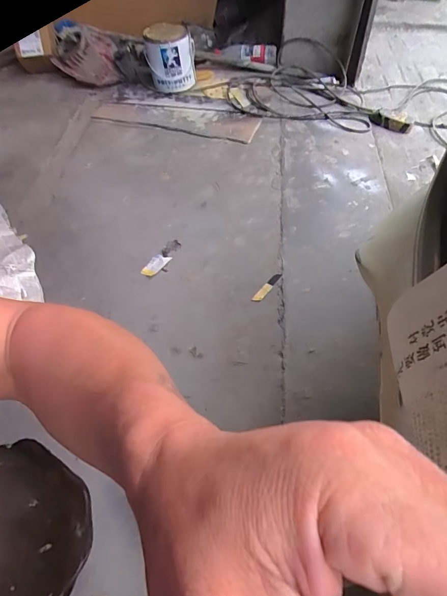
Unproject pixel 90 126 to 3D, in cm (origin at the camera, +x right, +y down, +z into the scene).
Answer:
(-40.4, -52.2, 118.0)

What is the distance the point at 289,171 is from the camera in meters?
1.044

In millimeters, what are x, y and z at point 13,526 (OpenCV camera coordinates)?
(-134, 146, 248)

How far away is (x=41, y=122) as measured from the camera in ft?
3.933

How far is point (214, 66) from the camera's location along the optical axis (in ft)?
4.218

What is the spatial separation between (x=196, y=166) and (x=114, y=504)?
0.811 metres

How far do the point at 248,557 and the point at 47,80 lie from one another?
1499mm

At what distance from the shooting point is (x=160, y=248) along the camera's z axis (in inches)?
35.26

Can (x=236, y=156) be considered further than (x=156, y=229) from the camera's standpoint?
Yes

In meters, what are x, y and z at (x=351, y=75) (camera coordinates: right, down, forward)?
(0.503, -0.879, 1.527)

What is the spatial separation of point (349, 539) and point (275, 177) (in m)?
1.016

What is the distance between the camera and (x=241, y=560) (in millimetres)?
95

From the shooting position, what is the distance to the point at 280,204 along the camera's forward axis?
3.165ft

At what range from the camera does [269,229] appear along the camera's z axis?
90.6 cm

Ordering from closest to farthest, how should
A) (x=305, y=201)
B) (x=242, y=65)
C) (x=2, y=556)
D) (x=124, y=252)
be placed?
1. (x=2, y=556)
2. (x=124, y=252)
3. (x=305, y=201)
4. (x=242, y=65)

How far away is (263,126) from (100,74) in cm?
56.8

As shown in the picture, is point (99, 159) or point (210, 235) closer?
point (210, 235)

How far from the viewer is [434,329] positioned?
261 mm

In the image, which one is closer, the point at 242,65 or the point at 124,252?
the point at 124,252

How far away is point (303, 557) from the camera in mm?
90

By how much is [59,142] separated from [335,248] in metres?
0.862

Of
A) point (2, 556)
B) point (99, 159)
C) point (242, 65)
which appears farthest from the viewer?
point (242, 65)

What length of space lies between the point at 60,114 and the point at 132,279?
0.690 meters
